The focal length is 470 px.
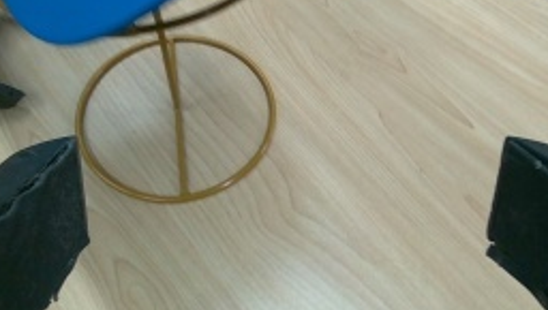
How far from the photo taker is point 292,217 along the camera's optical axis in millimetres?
333

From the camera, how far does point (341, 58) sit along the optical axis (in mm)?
404

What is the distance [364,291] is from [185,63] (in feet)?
0.75

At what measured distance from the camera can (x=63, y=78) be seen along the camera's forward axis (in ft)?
1.23

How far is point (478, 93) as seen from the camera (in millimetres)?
397

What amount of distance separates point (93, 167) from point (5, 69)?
0.13 meters

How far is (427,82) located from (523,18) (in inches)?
5.29

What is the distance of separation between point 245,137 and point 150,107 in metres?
0.08

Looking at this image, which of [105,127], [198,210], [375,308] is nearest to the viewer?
[375,308]

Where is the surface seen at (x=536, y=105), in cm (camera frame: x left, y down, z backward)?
(-21.6, -4.1, -39.4)

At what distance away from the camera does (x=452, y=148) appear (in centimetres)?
36.8

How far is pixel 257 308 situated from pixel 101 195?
0.447 ft

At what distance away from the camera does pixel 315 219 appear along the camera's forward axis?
1.092 feet

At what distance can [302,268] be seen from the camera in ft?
1.04

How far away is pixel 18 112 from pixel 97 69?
71 millimetres

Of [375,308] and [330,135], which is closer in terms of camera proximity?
[375,308]

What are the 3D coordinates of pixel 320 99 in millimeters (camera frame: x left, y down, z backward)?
(-37, -46, -383)

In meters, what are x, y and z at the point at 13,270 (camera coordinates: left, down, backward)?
(0.038, 0.017, -0.067)

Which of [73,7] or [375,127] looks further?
[375,127]

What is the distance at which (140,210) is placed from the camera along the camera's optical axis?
12.89 inches

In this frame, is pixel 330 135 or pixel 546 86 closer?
pixel 330 135

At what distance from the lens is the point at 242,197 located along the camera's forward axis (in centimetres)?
33.7

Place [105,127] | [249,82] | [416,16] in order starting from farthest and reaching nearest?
1. [416,16]
2. [249,82]
3. [105,127]
